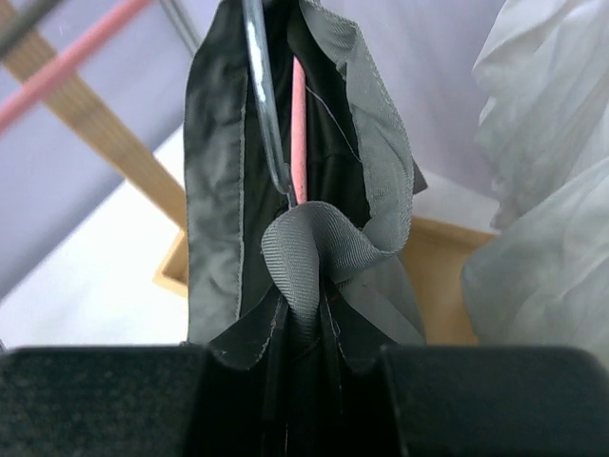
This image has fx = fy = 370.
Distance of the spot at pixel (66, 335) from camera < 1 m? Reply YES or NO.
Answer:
YES
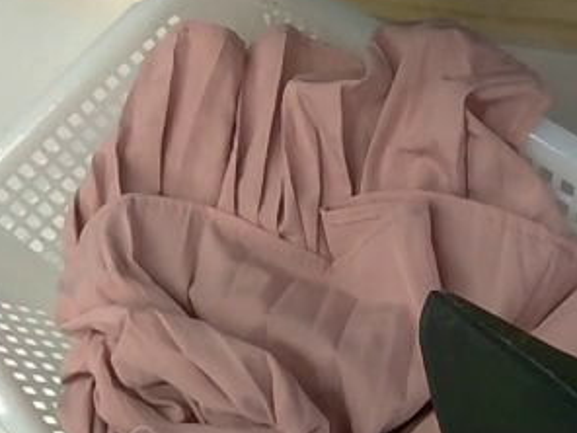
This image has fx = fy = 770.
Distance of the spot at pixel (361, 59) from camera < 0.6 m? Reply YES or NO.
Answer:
YES
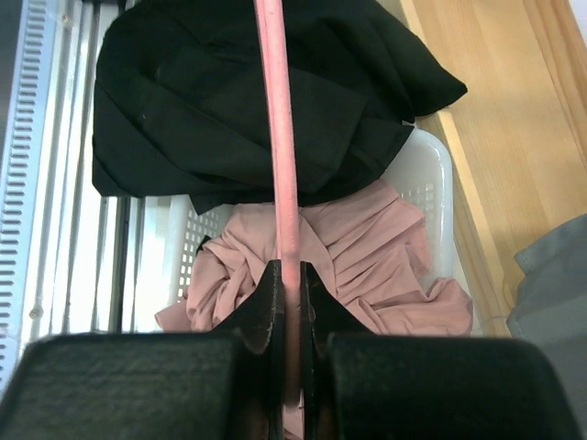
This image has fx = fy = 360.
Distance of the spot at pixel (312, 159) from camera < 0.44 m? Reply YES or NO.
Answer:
YES
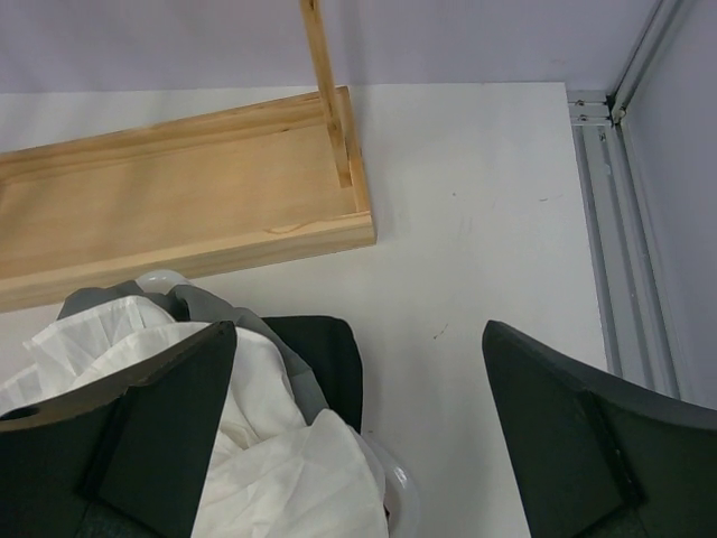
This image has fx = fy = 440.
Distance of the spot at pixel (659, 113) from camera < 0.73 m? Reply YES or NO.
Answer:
YES
